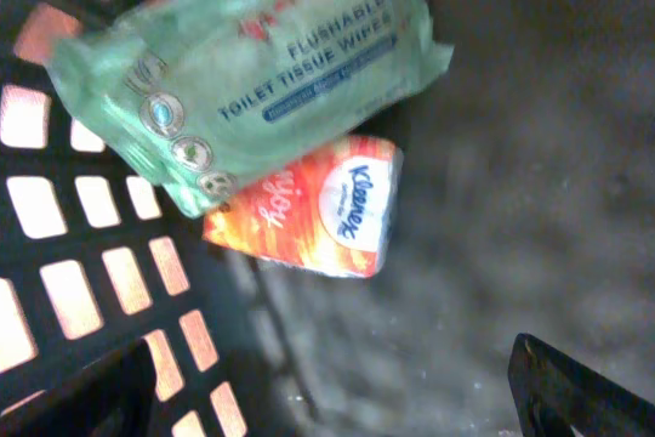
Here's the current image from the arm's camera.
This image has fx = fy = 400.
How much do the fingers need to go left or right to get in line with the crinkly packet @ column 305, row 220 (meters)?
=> left by 0.01 m
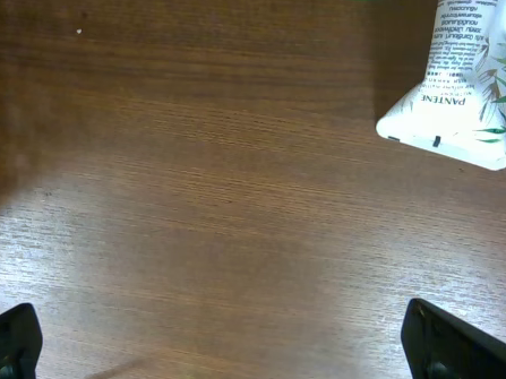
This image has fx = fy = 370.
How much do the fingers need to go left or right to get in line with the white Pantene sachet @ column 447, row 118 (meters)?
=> right by 0.13 m
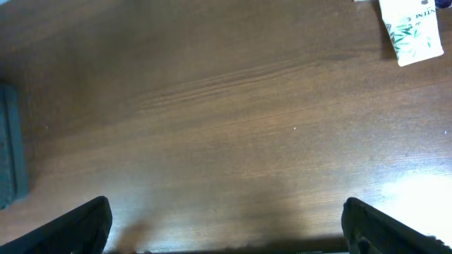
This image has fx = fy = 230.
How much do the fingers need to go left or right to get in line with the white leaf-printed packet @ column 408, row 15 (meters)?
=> right by 0.28 m
